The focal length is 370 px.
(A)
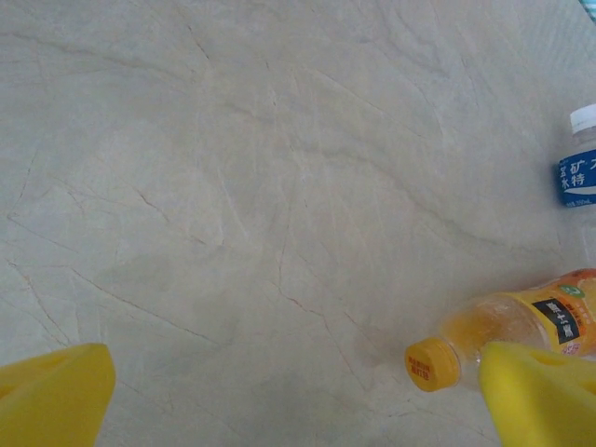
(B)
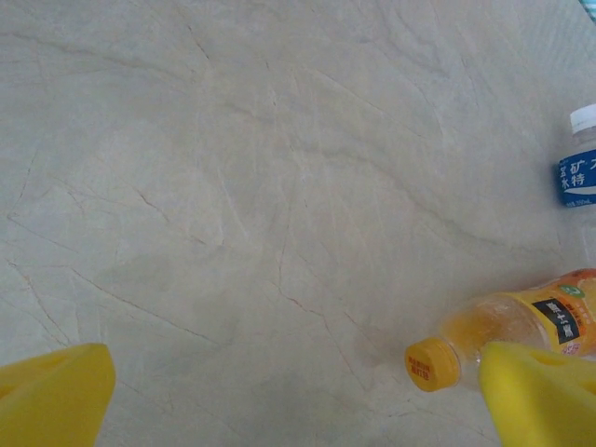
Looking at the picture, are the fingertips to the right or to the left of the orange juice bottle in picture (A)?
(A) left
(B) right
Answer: A
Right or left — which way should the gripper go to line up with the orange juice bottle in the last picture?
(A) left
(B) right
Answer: B
